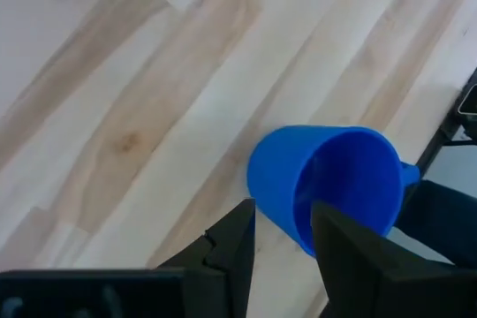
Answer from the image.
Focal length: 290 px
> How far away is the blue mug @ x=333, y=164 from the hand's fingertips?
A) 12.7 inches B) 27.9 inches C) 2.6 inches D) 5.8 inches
D)
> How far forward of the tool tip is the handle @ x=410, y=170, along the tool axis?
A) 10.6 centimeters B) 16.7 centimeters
A)
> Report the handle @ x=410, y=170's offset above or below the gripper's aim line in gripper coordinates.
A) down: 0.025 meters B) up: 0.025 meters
A)
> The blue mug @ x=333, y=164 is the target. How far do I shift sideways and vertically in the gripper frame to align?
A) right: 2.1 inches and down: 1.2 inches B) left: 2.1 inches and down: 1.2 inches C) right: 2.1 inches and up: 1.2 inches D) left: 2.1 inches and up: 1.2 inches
A)
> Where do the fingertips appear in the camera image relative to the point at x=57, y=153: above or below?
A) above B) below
B)
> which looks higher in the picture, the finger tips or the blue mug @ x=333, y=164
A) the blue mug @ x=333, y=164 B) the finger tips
A)
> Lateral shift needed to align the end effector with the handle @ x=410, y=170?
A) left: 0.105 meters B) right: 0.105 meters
B)
